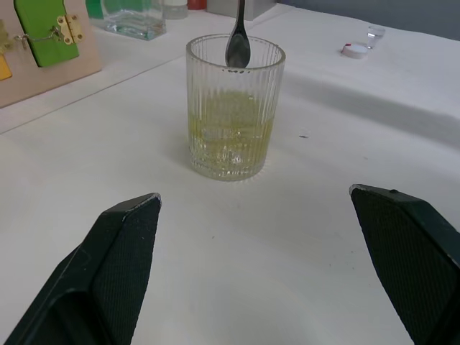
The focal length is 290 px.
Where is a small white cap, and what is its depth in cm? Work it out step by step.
Pixel: (352, 50)
Endpoints: (344, 48), (367, 54)
Apparent size = √((367 − 344)² + (54 − 48)²) = 24 px
Actual size ≈ 3.8 cm
Depth = focal length × actual size ÷ apparent size = 290 × 3.8 ÷ 24 = 45.9 cm
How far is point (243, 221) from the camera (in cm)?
20.5
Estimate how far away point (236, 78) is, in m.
0.183
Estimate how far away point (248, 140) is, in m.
0.221
